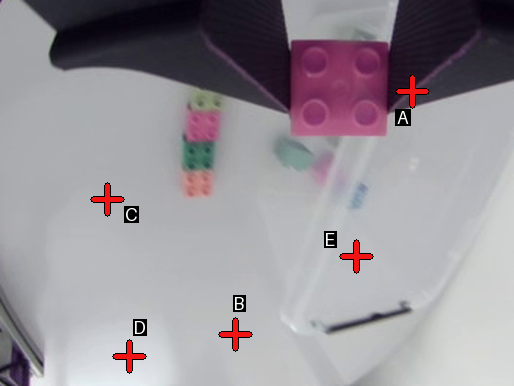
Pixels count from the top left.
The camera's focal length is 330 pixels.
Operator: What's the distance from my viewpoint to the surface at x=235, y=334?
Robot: 52.4 cm
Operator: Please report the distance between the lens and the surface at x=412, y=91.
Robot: 7.2 cm
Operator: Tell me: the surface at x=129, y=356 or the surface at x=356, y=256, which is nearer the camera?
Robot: the surface at x=356, y=256
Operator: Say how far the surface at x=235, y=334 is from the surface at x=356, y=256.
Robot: 27.3 cm
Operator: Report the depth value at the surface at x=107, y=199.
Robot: 34.1 cm
